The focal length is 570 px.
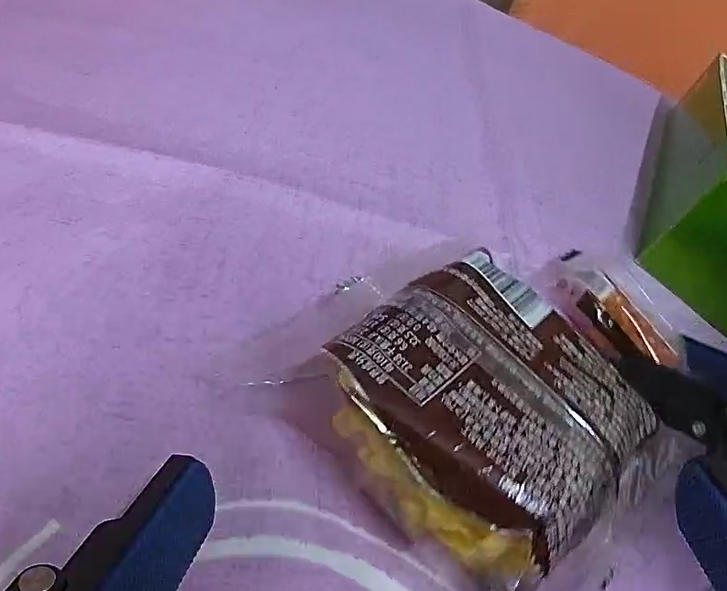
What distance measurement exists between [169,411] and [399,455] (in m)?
0.058

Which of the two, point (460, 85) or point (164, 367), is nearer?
point (164, 367)

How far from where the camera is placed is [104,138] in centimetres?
17.6

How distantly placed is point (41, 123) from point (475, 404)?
170mm

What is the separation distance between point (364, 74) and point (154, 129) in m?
0.105

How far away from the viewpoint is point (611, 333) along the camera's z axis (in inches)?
7.29

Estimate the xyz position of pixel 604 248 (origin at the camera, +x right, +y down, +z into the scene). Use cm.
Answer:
(10.6, -2.1, 23.4)

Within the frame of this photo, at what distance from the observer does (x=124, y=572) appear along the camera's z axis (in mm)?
76

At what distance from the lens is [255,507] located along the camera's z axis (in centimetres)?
12.8

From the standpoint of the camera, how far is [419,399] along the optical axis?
4.85 inches

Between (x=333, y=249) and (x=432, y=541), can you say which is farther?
(x=333, y=249)

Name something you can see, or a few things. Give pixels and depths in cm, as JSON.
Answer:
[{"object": "purple-clothed bench", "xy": [77, 204], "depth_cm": 15.8}]

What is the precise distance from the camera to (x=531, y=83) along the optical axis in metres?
0.304

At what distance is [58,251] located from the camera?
0.484ft

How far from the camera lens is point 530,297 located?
0.521 ft

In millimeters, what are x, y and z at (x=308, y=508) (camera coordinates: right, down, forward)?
(-15, 52, 132)

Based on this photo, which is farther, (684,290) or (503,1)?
(503,1)

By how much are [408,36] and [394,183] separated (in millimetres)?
125
